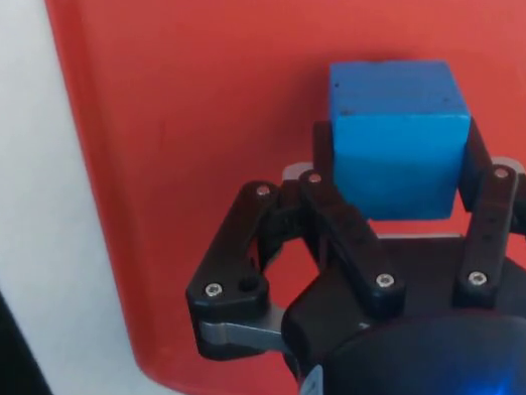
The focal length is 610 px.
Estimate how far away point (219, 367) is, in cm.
43.0
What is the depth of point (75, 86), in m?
0.29
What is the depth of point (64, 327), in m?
0.42
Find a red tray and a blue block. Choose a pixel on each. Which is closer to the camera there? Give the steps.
Red tray: at (196, 75), depth ≈ 29.8 cm
Blue block: at (400, 118), depth ≈ 19.2 cm
Comparison: 19.2 < 29.8
Answer: blue block
